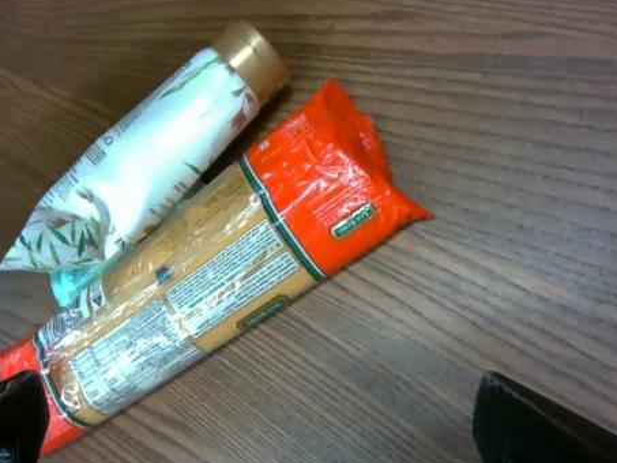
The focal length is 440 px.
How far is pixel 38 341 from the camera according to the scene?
271 millimetres

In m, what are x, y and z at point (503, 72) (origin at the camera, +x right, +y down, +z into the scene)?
(0.102, -0.084, 0.246)

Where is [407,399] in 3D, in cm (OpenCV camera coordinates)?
(4.9, 8.5, 22.8)

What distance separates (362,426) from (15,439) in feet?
0.612

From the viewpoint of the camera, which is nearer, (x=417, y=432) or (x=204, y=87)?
(x=417, y=432)

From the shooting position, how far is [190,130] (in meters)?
0.251

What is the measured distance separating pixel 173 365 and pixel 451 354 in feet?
0.502

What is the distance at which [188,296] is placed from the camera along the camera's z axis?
24.4 cm

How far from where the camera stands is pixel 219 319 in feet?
0.796

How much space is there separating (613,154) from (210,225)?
0.201m

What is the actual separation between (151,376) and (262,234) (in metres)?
0.110

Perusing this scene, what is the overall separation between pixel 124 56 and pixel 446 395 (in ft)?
1.107

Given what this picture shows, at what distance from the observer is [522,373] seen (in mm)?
215

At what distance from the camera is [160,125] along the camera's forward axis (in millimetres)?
252

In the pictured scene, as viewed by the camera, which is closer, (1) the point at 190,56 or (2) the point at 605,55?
(2) the point at 605,55

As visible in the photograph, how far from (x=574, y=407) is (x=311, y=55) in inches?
9.36

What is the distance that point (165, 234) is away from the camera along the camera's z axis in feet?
0.857

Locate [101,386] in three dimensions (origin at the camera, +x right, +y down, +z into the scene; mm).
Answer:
(-125, 94, 254)

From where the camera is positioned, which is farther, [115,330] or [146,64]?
[146,64]

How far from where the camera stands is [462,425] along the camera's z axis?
21.8 cm

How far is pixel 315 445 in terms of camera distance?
238 mm

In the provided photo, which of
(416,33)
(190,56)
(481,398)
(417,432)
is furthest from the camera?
(190,56)

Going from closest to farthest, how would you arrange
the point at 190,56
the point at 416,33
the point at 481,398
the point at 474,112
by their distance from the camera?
the point at 481,398 → the point at 474,112 → the point at 416,33 → the point at 190,56
